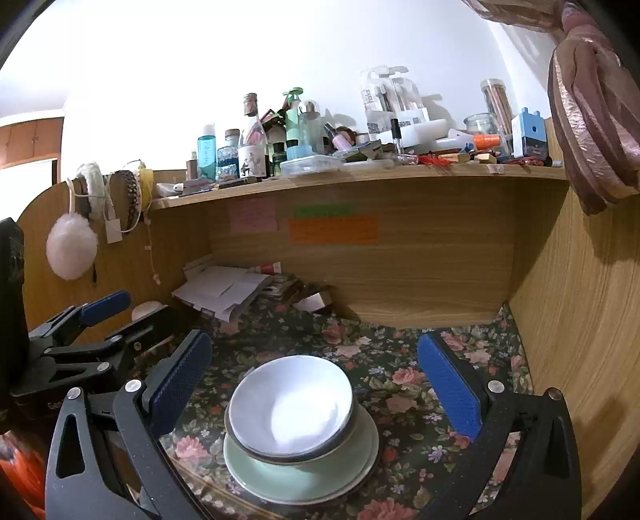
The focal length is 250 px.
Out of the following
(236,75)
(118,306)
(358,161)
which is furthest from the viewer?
(236,75)

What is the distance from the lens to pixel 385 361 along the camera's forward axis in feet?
1.445

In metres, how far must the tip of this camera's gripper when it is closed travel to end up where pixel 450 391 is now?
0.076

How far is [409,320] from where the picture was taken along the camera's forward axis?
1.785ft

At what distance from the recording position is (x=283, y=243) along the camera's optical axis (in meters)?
0.605

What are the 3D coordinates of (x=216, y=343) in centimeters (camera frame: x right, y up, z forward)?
(-23.1, -18.6, 53.7)

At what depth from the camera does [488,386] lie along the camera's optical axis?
0.061m

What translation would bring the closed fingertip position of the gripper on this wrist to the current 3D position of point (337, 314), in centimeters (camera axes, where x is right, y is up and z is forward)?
(5.2, -7.6, 42.3)

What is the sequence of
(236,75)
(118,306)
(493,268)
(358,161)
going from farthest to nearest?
(236,75), (493,268), (358,161), (118,306)

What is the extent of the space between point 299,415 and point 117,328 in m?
0.417

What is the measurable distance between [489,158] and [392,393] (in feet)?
1.230

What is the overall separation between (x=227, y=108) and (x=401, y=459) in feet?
2.726

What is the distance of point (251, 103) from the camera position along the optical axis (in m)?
0.350

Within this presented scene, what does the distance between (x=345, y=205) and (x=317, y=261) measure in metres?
0.150

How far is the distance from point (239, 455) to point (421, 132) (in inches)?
19.28

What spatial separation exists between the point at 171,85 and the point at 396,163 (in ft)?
2.849

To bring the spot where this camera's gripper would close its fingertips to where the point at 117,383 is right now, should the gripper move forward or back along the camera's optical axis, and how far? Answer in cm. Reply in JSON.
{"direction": "back", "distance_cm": 5.5}

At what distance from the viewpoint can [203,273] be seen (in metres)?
0.601

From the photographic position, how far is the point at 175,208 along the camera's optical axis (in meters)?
0.549

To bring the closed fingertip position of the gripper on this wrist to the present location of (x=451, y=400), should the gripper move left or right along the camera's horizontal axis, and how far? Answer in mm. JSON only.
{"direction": "right", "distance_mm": 50}

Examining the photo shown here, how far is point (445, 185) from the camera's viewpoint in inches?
17.03

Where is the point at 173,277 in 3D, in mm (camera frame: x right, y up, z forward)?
(-350, -32, 549)

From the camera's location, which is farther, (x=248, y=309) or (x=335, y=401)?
(x=248, y=309)

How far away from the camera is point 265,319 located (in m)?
0.512

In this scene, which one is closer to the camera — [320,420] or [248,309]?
[320,420]

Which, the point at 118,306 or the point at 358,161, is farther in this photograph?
the point at 358,161

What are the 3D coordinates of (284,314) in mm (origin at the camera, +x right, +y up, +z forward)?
(-61, -103, 511)
